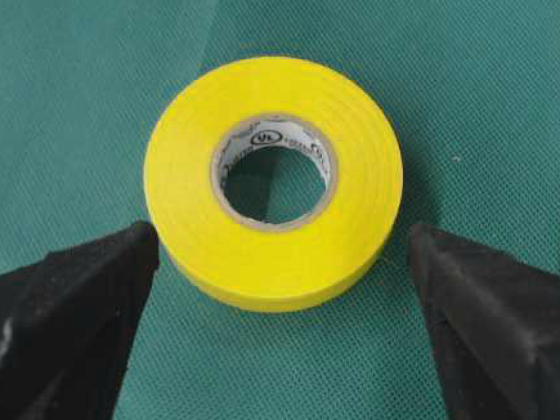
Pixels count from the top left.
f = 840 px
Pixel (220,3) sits 0.282 m from the camera.
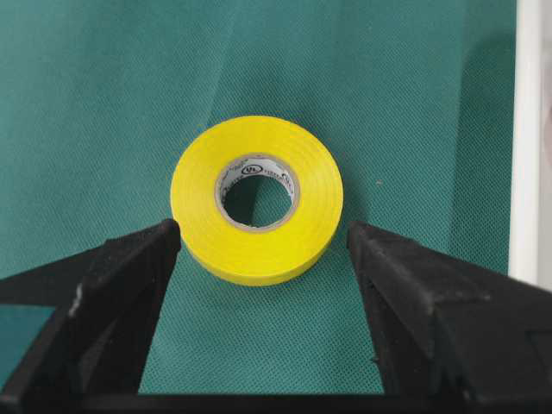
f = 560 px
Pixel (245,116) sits 0.253 m from the camera.
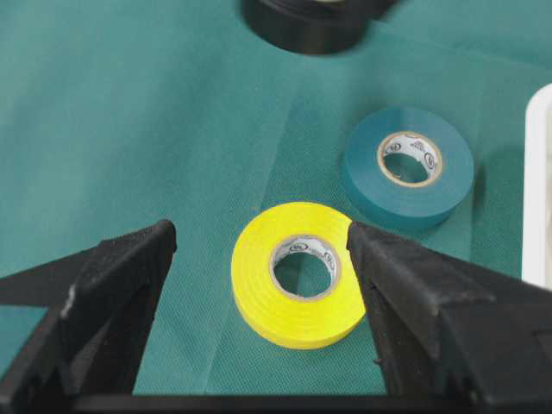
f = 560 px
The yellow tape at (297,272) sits 0.302 m from the camera.
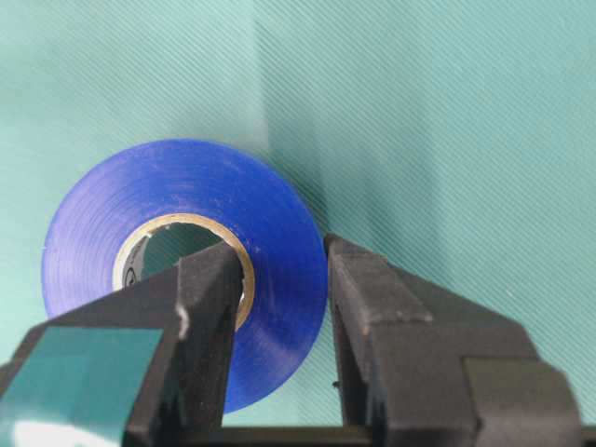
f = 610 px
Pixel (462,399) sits 0.078 m from the camera.
